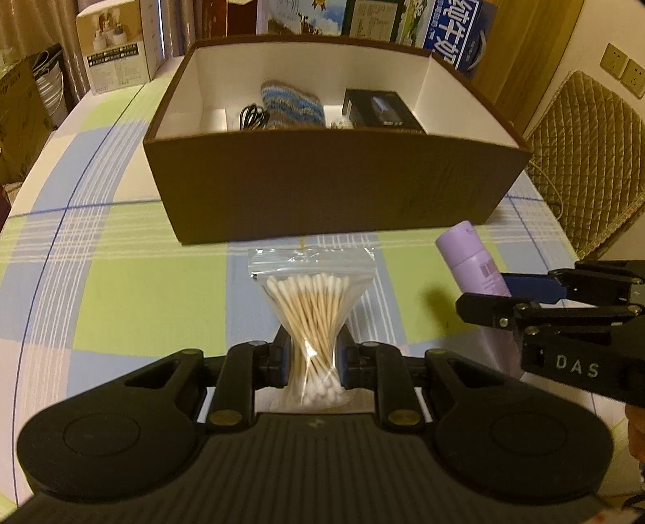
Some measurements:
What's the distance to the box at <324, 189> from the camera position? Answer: Its depth is about 23.9 cm.
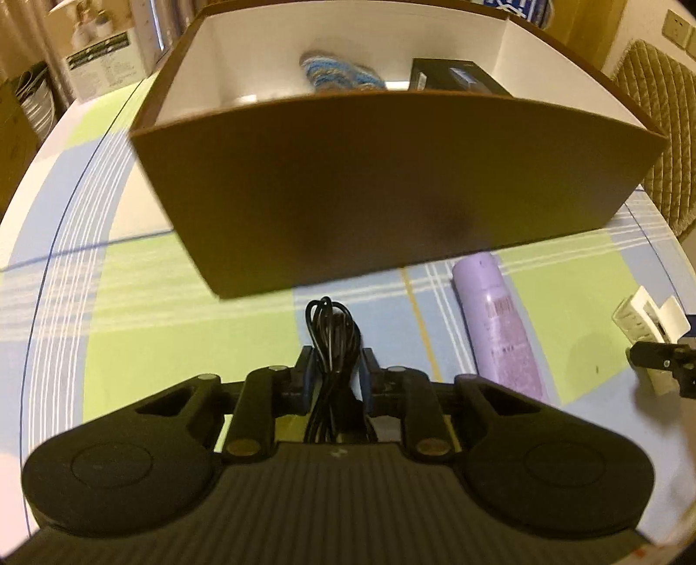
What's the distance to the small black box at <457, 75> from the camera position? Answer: Its depth is about 25.9 cm.
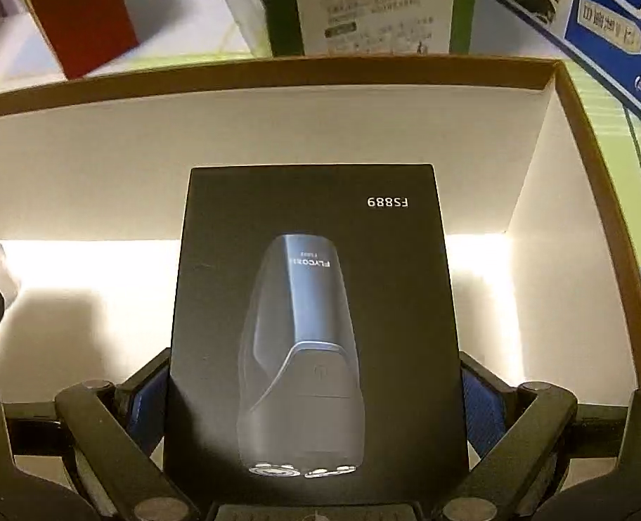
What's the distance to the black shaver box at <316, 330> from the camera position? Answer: Its depth is about 12.1 cm.
